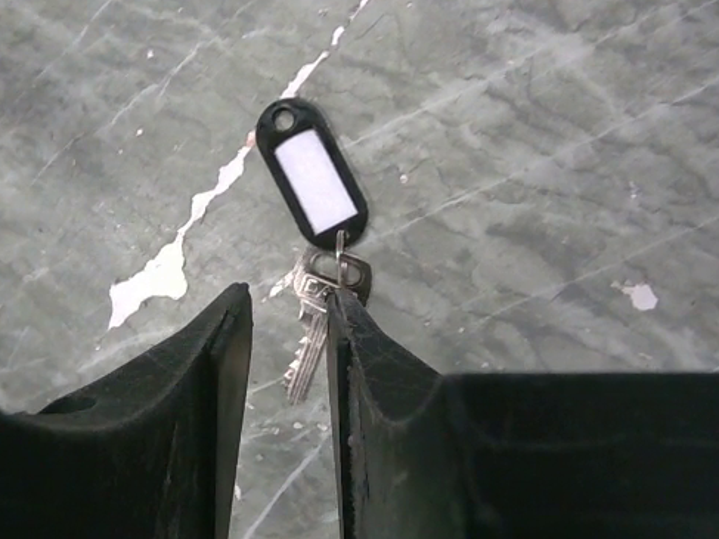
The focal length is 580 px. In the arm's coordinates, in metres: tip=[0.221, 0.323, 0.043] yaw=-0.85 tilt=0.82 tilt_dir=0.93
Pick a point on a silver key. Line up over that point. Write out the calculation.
Silver key: pixel (307, 321)
Spot straight below the gripper: (323, 273)
Offset right in the image ≈ -0.005 m
Offset up in the image ≈ -0.016 m
Image right, in the arm's axes = (cos(yaw), sin(yaw)) = (cos(-0.85), sin(-0.85)) = (0.660, -0.751)
Image up, in the arm's axes = (-sin(yaw), cos(yaw)) = (0.751, 0.660)
Move = offset right * image right + offset up * image up = -0.005 * (0.660, -0.751) + (-0.016) * (0.751, 0.660) = (-0.015, -0.007) m
Target = tip + move = (0.221, 0.323) + (-0.015, -0.007) = (0.206, 0.316) m
Distance to move = sqrt((-0.015)^2 + (-0.007)^2) = 0.017 m
Already lined up (within 0.02 m)? 0.017 < 0.02, so yes
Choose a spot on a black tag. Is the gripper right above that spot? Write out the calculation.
Black tag: pixel (312, 173)
Spot straight below the gripper: (323, 273)
Offset right in the image ≈ -0.003 m
Offset up in the image ≈ 0.030 m
Image right, in the arm's axes = (cos(yaw), sin(yaw)) = (cos(-0.85), sin(-0.85)) = (0.660, -0.751)
Image up, in the arm's axes = (-sin(yaw), cos(yaw)) = (0.751, 0.660)
Move = offset right * image right + offset up * image up = -0.003 * (0.660, -0.751) + 0.030 * (0.751, 0.660) = (0.021, 0.022) m
Target = tip + move = (0.221, 0.323) + (0.021, 0.022) = (0.242, 0.345) m
Distance to move = sqrt(0.021^2 + 0.022^2) = 0.030 m
Lined up (within 0.02 m)? 0.030 >= 0.02, so no
